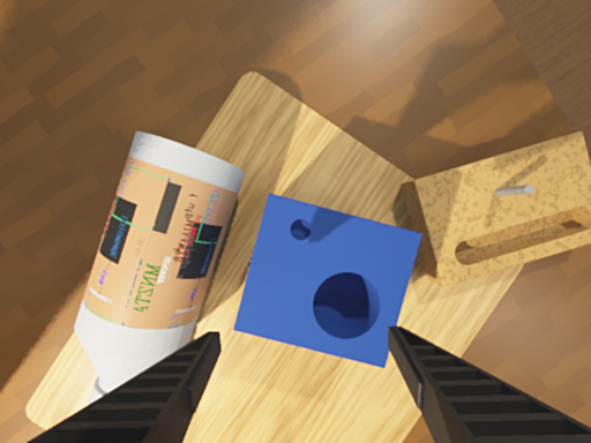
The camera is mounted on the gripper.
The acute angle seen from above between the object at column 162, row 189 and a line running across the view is 71 degrees.
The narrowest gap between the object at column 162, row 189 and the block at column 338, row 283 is 1 inch.
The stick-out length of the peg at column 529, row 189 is 1 inch.
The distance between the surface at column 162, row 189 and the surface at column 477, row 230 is 8 inches.
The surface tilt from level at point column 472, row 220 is 0 degrees.
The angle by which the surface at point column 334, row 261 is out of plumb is 90 degrees.
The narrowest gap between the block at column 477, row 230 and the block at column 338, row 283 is 1 inch.
